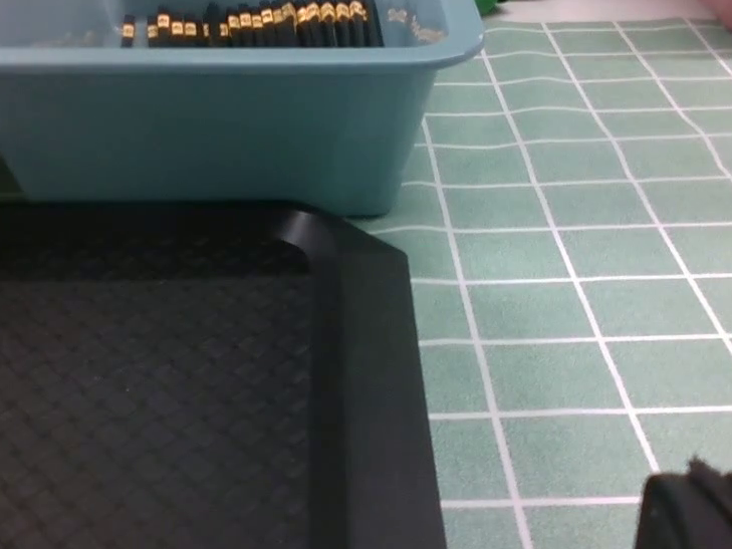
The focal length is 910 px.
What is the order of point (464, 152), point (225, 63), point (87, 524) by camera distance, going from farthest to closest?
point (464, 152) > point (225, 63) > point (87, 524)

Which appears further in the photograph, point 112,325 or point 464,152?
point 464,152

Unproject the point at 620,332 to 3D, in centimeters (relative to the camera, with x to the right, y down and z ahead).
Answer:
(10.3, 2.4, 36.8)

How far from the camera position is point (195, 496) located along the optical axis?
291 millimetres

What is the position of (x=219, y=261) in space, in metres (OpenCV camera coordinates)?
(-0.063, -0.006, 0.390)

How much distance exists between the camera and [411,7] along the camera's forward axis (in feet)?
1.612

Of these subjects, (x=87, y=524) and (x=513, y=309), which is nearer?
(x=87, y=524)

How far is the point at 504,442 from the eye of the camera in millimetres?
320

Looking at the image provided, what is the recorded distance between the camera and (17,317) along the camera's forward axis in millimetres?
362

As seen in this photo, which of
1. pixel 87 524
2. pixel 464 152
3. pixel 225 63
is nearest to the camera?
pixel 87 524

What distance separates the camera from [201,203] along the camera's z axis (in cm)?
41.6

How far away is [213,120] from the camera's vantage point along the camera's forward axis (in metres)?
0.381

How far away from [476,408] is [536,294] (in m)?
0.075

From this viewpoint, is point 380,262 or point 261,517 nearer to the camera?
point 261,517

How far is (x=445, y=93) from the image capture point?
54.1cm

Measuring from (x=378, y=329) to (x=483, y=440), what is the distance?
5.4cm

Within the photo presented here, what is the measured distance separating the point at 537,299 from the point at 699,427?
3.43 inches

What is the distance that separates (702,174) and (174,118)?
0.872 feet

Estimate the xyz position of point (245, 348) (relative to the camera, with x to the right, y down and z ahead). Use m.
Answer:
(-0.046, 0.028, 0.348)

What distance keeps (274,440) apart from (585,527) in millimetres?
107

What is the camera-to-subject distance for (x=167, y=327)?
35.7 centimetres

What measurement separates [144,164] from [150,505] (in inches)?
6.63

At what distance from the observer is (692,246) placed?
16.40 inches
